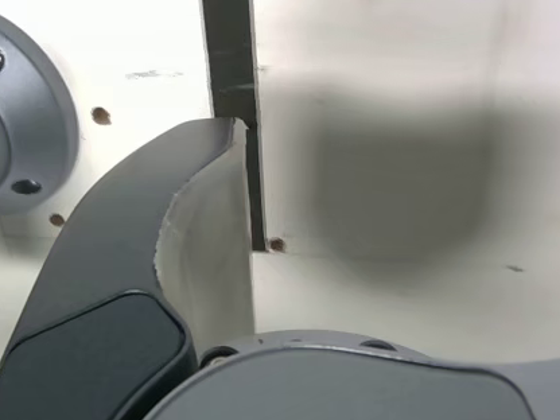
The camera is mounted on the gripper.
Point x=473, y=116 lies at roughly 21.5 centimetres from the camera.
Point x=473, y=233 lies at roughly 24.6 centimetres from the camera.
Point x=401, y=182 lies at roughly 23.5 centimetres from the camera.
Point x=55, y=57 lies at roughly 21.6 centimetres from the camera.
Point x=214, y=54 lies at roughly 20.9 centimetres from the camera.
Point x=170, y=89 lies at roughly 22.0 centimetres from the camera.
